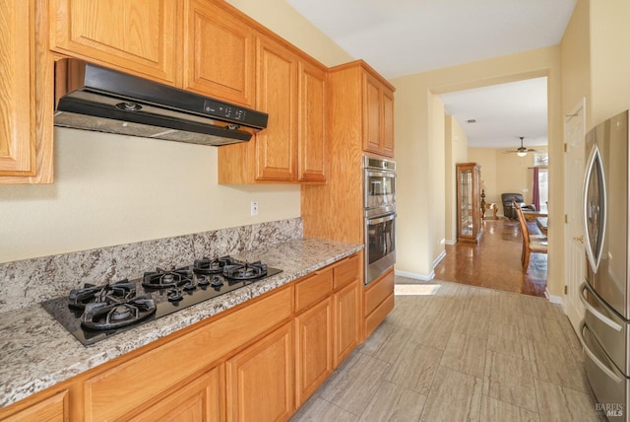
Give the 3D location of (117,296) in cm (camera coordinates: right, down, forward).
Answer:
(-83, 36, 126)

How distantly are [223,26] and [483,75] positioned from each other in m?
3.48

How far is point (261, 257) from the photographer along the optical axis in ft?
6.68

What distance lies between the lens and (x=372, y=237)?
2.57 metres

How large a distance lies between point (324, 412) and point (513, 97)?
19.2 feet

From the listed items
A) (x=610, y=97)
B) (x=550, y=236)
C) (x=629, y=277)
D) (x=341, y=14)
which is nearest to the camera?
(x=629, y=277)

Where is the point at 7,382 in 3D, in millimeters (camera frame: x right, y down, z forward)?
(-750, 417, 729)

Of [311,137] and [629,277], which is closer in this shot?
[629,277]

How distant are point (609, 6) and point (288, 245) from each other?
9.81 feet

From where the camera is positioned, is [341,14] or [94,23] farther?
[341,14]

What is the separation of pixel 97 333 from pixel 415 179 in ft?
13.5

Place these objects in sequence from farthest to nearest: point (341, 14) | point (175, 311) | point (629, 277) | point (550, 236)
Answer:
point (550, 236) → point (341, 14) → point (629, 277) → point (175, 311)

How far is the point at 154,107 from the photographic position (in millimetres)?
1260

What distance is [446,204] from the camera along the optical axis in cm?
697

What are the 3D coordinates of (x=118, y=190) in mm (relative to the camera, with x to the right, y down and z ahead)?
(-994, -102, 1514)

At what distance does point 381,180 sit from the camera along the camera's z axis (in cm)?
270

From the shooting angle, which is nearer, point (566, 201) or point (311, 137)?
point (311, 137)

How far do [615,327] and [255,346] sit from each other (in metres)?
1.79

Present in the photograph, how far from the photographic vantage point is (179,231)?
1.80m

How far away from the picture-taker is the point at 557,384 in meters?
2.07

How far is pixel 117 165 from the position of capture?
1513 mm

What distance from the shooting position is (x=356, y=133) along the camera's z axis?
2.42 m

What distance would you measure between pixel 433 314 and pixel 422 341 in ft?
2.12
